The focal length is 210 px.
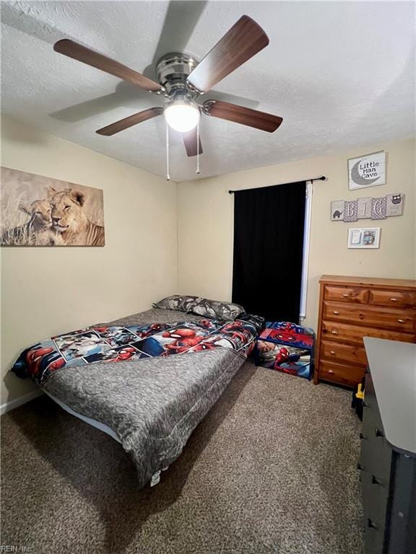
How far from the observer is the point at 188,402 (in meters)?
1.36

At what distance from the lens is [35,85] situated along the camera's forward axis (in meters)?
1.46

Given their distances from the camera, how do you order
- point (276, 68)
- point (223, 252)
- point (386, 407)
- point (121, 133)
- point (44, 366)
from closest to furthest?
point (386, 407) → point (276, 68) → point (44, 366) → point (121, 133) → point (223, 252)

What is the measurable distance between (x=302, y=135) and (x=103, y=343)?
2734mm

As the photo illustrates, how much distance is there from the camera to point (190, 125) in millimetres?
1345

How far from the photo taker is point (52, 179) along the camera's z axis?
2.09 meters

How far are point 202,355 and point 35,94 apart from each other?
2.34m

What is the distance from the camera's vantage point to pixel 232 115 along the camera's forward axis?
1376 mm

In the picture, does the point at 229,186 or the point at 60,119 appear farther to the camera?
the point at 229,186

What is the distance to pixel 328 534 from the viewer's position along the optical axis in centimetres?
108

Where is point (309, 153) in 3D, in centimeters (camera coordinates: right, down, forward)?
(115, -140, 241)

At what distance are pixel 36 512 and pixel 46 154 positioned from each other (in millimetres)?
2704

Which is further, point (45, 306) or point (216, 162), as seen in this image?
point (216, 162)

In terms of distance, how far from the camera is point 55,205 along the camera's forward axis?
2.12 meters

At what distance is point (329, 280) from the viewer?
212cm

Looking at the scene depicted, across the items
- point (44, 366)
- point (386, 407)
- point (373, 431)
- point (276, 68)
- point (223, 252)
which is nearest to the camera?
point (386, 407)

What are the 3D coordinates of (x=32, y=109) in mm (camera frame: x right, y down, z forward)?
(-1401, -1343, 1705)

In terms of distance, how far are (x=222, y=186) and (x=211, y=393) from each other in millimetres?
2700

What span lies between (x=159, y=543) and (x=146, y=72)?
263cm

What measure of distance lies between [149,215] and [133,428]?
8.78 ft

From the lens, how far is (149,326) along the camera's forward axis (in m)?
2.46

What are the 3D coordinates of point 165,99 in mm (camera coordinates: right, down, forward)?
(-317, -1306, 1570)

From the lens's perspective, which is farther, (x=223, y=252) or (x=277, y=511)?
(x=223, y=252)
